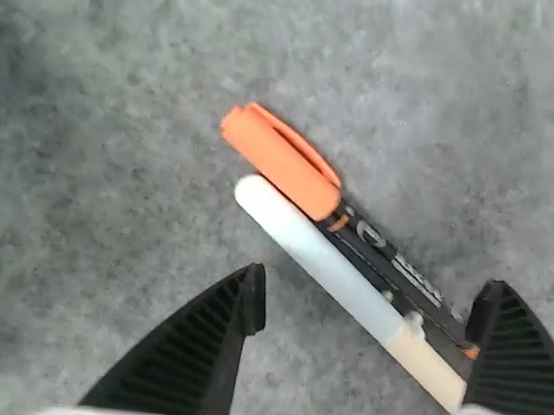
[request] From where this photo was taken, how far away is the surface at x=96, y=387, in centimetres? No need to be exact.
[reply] Roughly 8 centimetres.
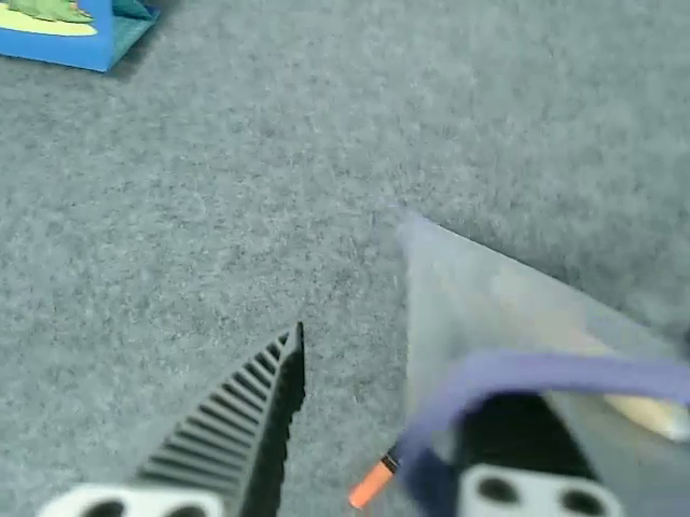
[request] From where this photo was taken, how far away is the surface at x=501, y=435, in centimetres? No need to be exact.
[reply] Roughly 8 centimetres.
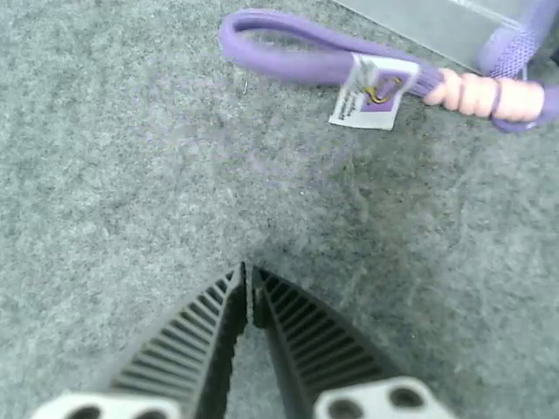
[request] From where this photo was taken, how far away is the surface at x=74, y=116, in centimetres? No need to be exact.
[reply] Roughly 17 centimetres.
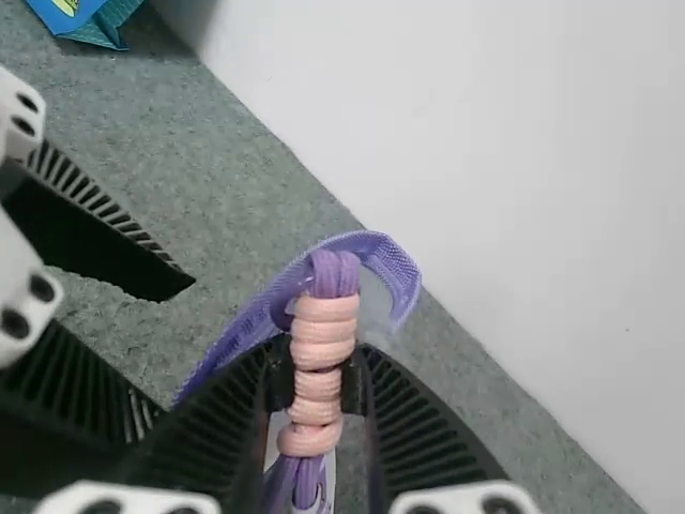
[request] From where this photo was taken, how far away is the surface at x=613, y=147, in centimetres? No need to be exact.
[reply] Roughly 41 centimetres.
